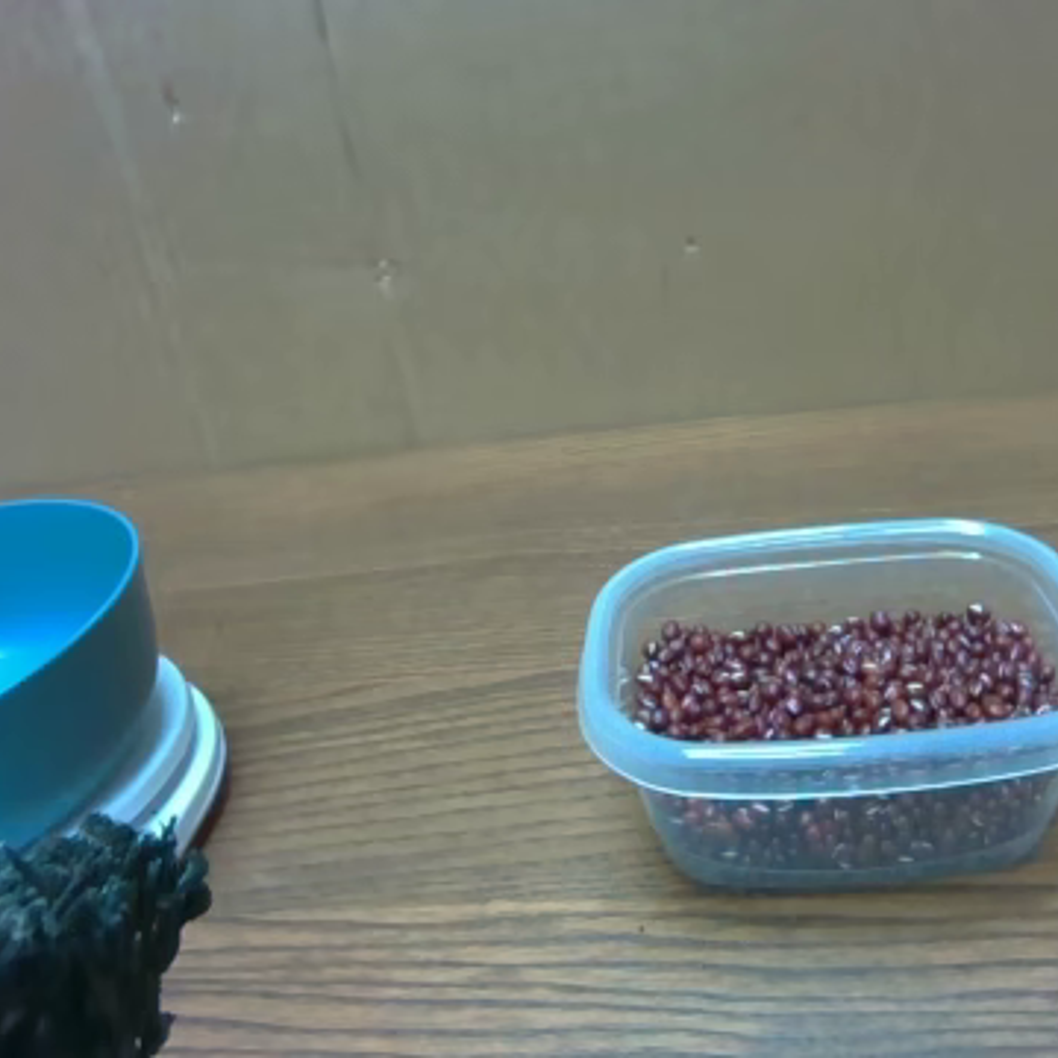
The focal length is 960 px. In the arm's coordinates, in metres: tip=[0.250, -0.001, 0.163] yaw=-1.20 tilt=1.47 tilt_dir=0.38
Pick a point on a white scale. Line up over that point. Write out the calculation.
White scale: pixel (163, 792)
Going straight down, the gripper lands: below the picture
Offset right in the picture ≈ -0.186 m
Offset up in the picture ≈ 0.173 m
Picture right, in the arm's axes = (cos(yaw), sin(yaw)) = (cos(-1.20), sin(-1.20)) = (0.362, -0.932)
Picture up, in the arm's axes = (-sin(yaw), cos(yaw)) = (0.932, 0.362)
Move = offset right × picture right + offset up × picture up = -0.186 × (0.362, -0.932) + 0.173 × (0.932, 0.362) = (0.094, 0.236) m
New position = tip + move = (0.250, -0.001) + (0.094, 0.236) = (0.344, 0.235) m
Distance to move = √(0.094² + 0.236²) = 0.254 m
Lined up already (within 0.02 m)? 0.254 ≥ 0.02, so no
